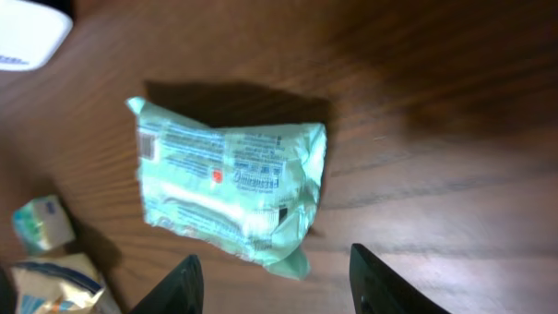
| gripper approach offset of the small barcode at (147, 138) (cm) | 7.6 |
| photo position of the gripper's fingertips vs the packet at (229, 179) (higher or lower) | lower |
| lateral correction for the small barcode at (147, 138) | left |
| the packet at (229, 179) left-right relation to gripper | left |
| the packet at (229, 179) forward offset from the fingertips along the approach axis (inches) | 1.9 |
